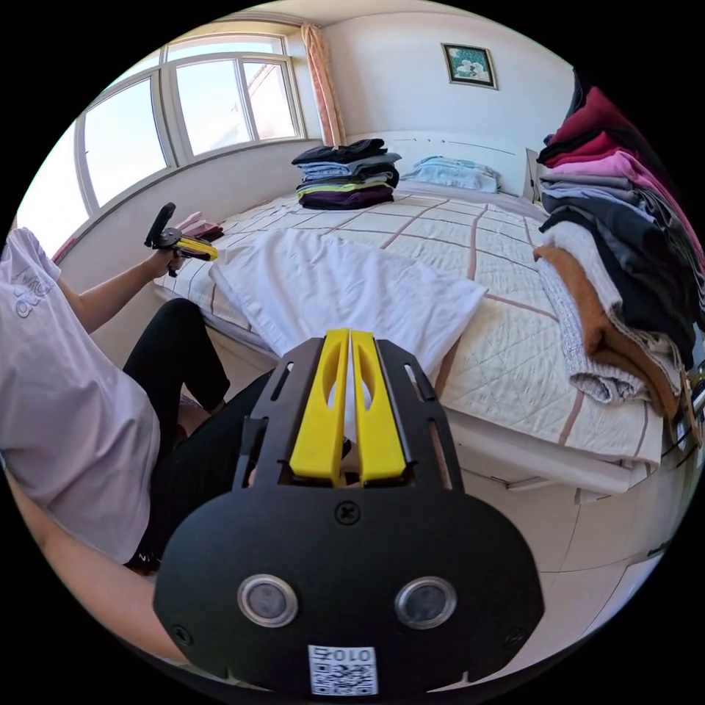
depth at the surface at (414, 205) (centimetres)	61.1
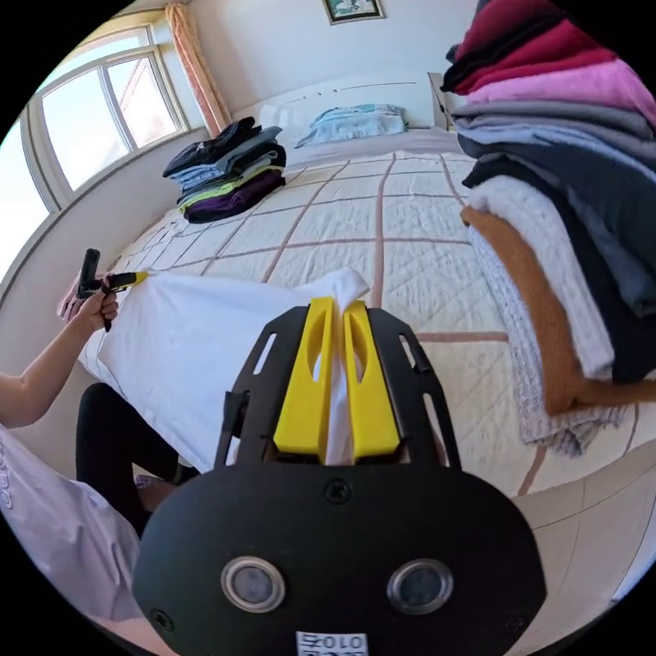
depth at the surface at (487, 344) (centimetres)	18.1
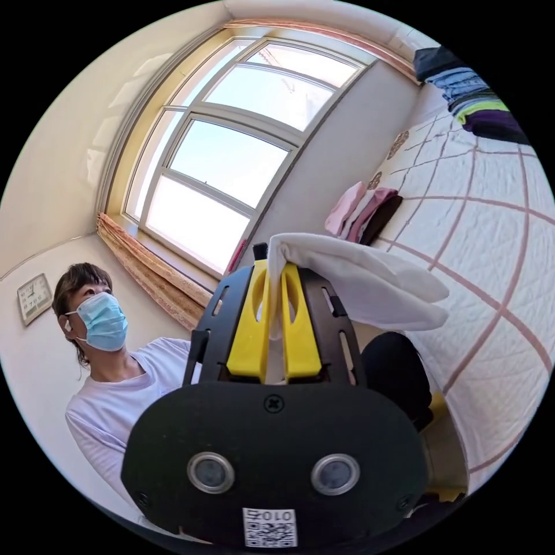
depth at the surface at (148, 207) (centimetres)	121.7
